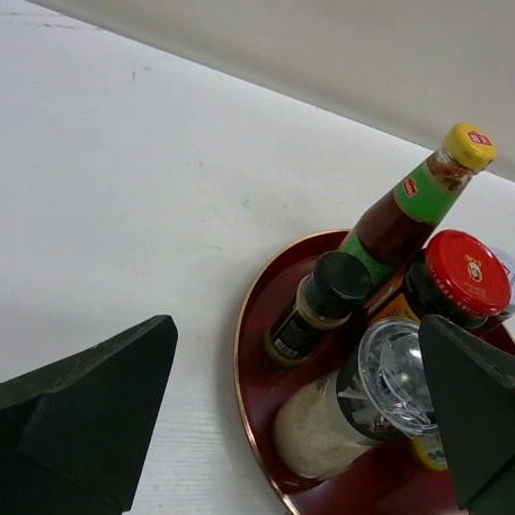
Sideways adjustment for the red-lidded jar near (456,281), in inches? 4 in right to line up with the red-lidded jar near (456,281).
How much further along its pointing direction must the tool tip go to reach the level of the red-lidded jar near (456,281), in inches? I'd say 4 in.
